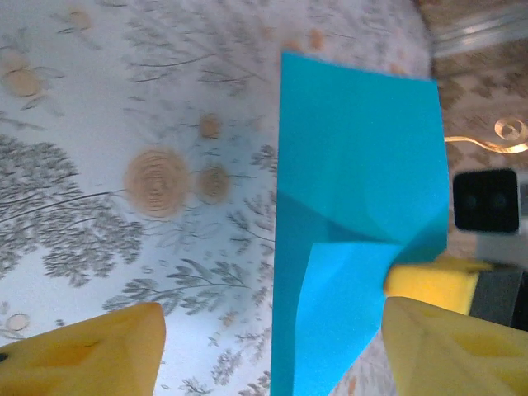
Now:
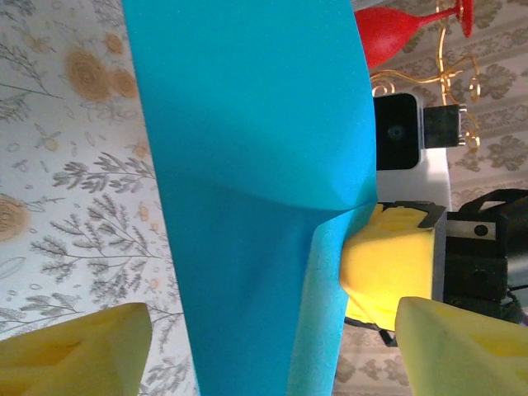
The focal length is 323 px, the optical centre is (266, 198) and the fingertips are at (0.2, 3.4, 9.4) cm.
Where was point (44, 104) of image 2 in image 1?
[258, 87]
